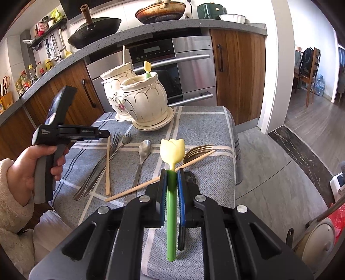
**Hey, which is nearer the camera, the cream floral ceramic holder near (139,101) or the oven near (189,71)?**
The cream floral ceramic holder is nearer.

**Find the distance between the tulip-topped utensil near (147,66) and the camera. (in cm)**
About 25.4 cm.

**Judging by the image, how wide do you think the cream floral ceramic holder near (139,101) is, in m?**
Something like 0.086 m.

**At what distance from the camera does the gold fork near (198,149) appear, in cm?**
Around 21.3 cm.

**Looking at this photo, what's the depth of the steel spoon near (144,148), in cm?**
The depth is 24.3 cm.

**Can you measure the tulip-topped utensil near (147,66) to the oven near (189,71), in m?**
Just about 0.379 m.

